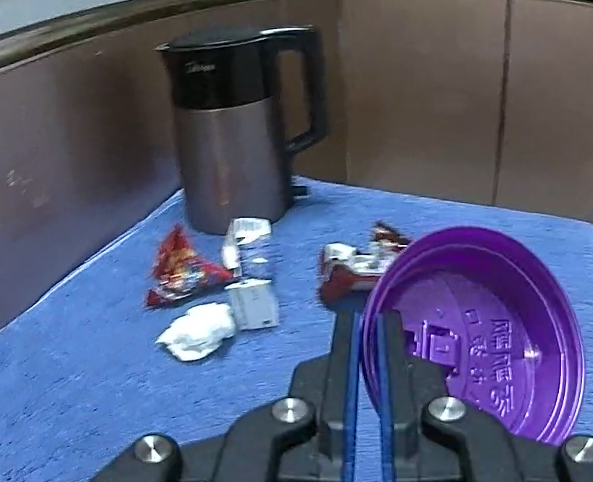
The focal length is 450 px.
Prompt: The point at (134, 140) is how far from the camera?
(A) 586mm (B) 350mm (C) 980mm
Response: A

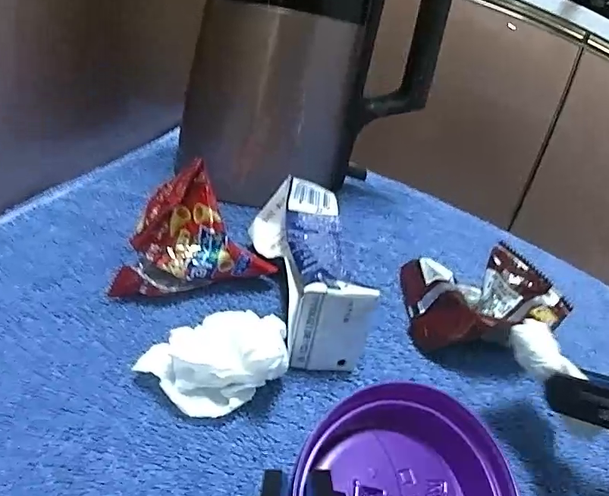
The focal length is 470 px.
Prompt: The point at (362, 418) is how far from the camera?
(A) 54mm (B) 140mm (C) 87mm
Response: B

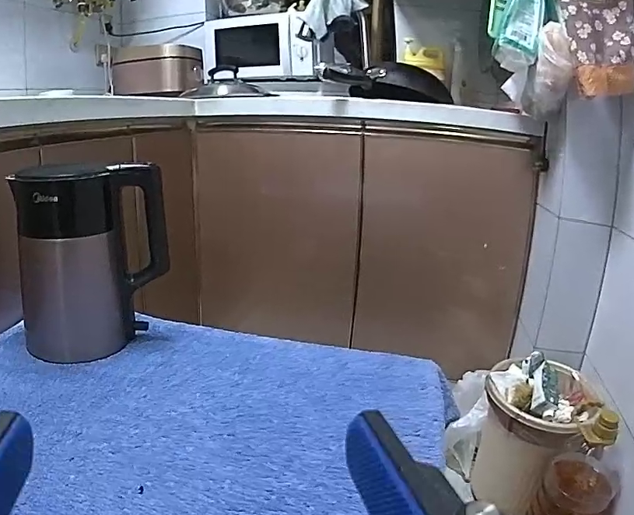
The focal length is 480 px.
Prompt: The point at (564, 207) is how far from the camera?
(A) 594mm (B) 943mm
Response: B

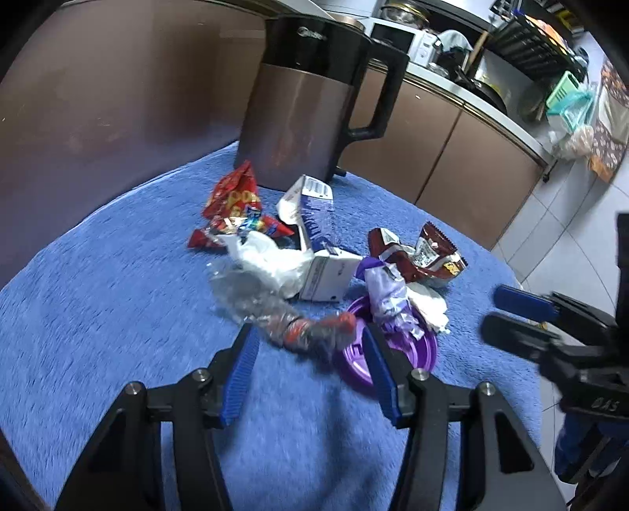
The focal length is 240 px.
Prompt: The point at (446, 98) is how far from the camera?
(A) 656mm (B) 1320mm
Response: A

